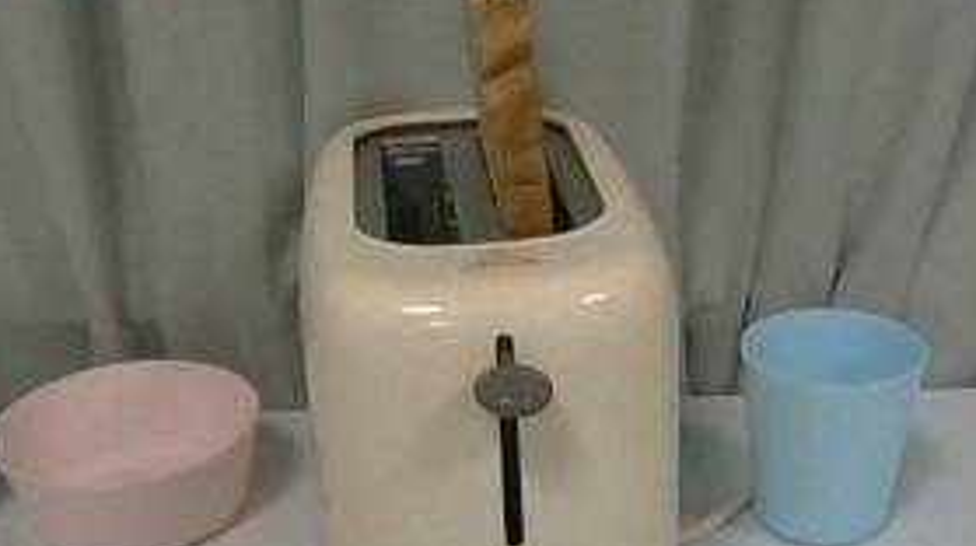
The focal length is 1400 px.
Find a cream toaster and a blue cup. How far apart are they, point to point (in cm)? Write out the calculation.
Cream toaster: at (494, 372), depth: about 43.0 cm
Blue cup: at (851, 407), depth: about 56.1 cm
Difference across the image: about 14.2 cm
Depth difference = 56.1 - 43.0 = 13.1 cm
Straight-line distance = sqrt(difference across the image^2 + depth difference^2) = sqrt(14.2^2 + 13.1^2) = 19.3 cm
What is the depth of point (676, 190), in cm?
62.8
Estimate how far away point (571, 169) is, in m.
0.544
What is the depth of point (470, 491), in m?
0.463
